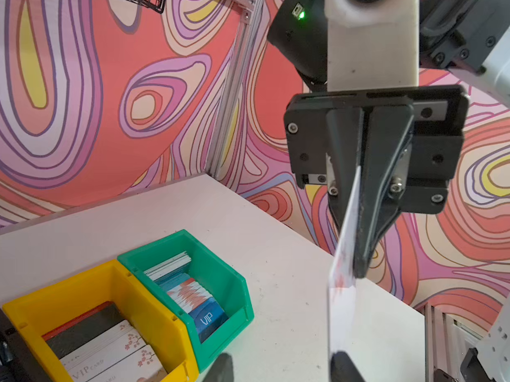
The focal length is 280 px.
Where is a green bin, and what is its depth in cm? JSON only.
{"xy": [217, 277], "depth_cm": 46.1}
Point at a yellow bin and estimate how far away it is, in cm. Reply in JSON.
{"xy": [41, 311], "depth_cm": 31.9}
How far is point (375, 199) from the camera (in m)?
0.128
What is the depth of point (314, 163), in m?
0.195
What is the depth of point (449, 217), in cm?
64.2
